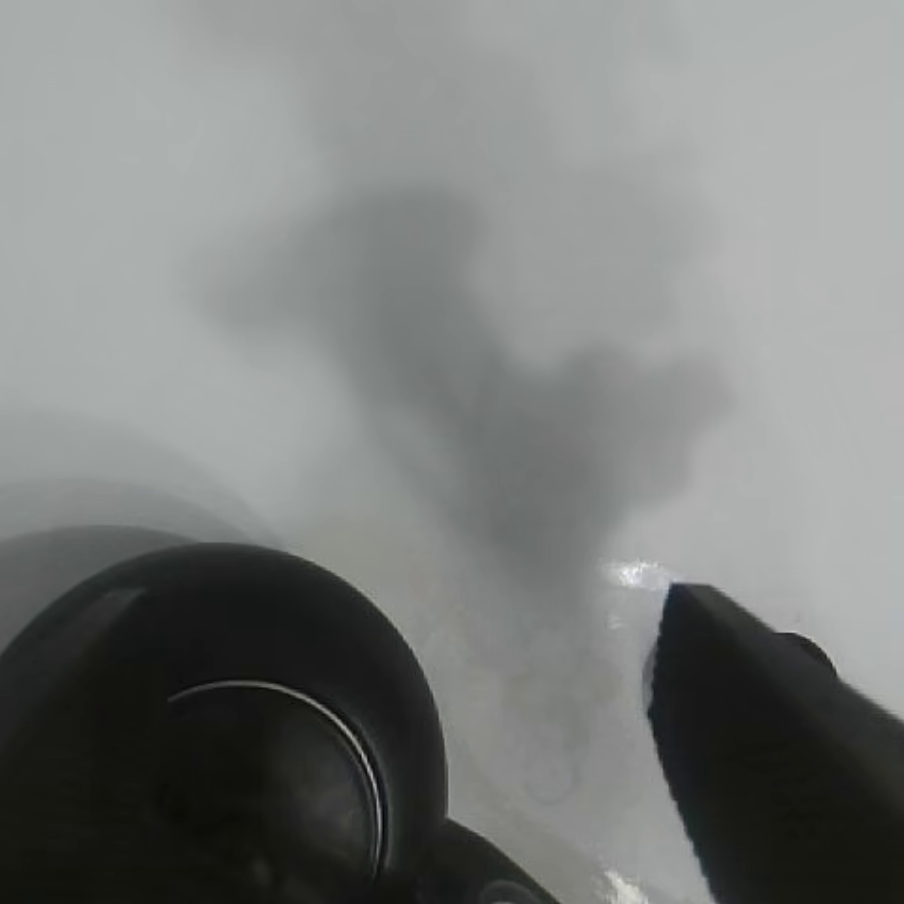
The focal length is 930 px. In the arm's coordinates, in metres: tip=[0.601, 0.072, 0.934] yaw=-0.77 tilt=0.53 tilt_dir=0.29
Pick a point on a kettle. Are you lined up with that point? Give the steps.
Kettle: at (211, 733)
Where the gripper would land: (244, 566)
Error right in the image ≈ -0.010 m
Error up in the image ≈ -0.040 m
Image right, in the arm's axes = (cos(yaw), sin(yaw)) = (cos(-0.77), sin(-0.77)) = (0.718, -0.696)
Image up, in the arm's axes = (-sin(yaw), cos(yaw)) = (0.696, 0.718)
Move = error right * image right + error up * image up = -0.010 * (0.718, -0.696) + (-0.040) * (0.696, 0.718) = (-0.035, -0.022) m
Goal = tip + move = (0.601, 0.072) + (-0.035, -0.022) = (0.566, 0.050) m
Length of the move = sqrt((-0.035)^2 + (-0.022)^2) = 0.041 m
Lined up (within 0.02 m)? 0.041 >= 0.02, so no
